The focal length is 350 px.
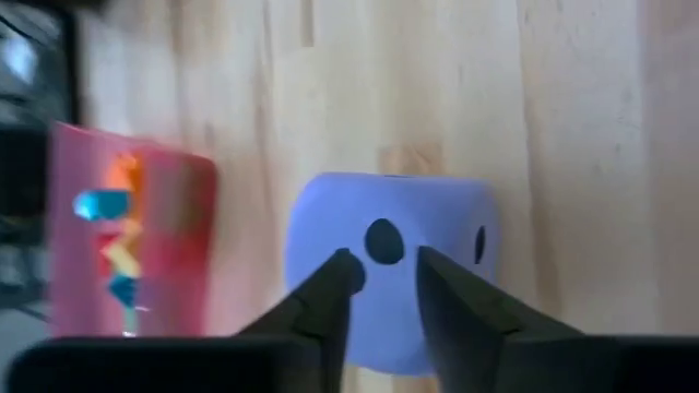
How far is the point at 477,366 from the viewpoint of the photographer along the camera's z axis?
0.065 metres

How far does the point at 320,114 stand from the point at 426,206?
14.5cm

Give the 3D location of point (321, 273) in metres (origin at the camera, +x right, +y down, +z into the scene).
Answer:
(-0.007, 0.018, 0.085)

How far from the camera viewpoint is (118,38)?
413 millimetres

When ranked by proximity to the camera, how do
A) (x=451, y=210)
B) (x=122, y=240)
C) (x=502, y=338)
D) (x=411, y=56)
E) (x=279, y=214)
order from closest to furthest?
(x=502, y=338) < (x=451, y=210) < (x=411, y=56) < (x=279, y=214) < (x=122, y=240)

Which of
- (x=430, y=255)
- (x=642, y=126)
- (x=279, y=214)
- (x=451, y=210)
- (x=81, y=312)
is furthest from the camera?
(x=81, y=312)

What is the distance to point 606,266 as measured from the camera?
162mm

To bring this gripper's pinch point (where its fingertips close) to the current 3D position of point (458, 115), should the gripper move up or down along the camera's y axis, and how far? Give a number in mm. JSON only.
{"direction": "up", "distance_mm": 66}

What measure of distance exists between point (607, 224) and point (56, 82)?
63.2cm

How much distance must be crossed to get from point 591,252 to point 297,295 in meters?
0.154

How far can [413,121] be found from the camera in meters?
0.211

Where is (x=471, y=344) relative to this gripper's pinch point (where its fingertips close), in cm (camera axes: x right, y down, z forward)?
(1.3, 0.9, -4.2)

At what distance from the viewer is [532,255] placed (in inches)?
7.05

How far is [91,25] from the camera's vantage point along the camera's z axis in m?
0.454

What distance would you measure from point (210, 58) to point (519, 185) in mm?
278

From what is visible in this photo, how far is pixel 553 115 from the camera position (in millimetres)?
170

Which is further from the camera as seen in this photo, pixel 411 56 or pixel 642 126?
pixel 411 56

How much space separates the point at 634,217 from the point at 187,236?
30.5cm

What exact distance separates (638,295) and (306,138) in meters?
0.209

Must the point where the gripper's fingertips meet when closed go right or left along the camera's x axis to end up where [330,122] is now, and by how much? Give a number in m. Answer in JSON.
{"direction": "left", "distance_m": 0.026}

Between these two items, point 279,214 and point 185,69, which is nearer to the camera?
point 279,214

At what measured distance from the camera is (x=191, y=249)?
1.011ft

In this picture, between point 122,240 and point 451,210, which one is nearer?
point 451,210

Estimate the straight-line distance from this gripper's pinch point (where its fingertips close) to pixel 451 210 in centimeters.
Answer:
3.7

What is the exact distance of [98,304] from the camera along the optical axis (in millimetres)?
415

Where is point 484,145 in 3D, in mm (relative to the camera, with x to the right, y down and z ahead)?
(70, -29, 189)

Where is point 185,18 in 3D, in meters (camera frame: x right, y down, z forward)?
(-0.161, -0.174, 0.336)
